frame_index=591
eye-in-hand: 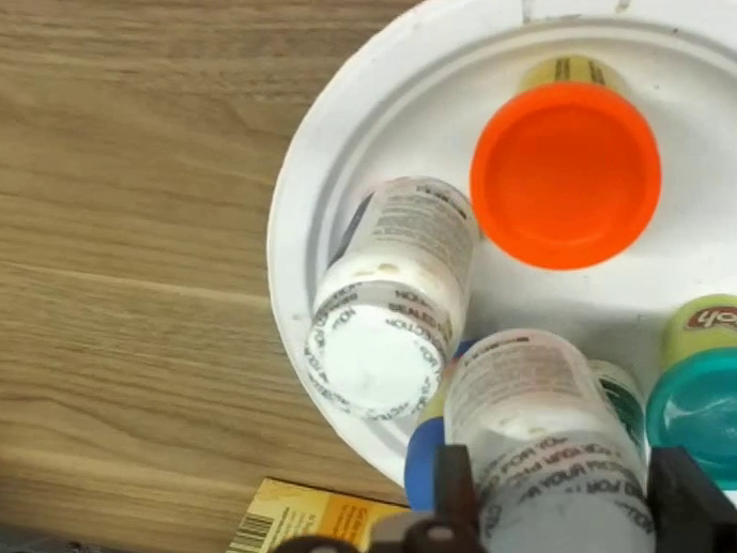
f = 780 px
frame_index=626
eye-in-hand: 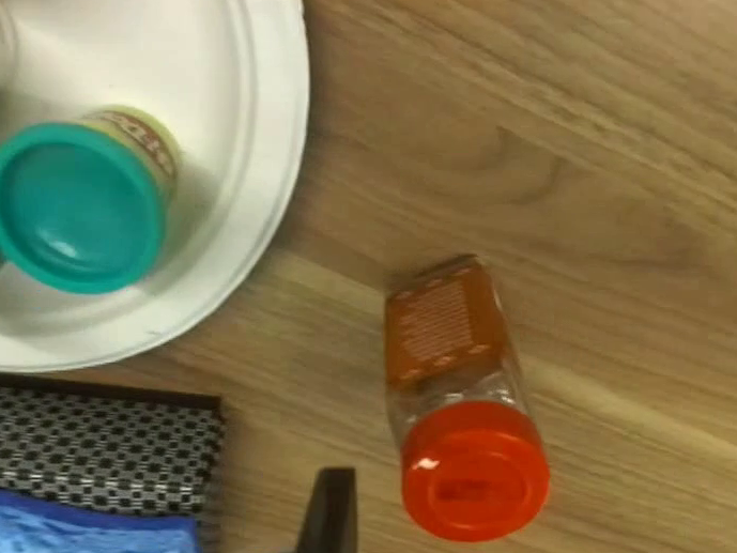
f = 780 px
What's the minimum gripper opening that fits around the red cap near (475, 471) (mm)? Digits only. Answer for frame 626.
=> 41
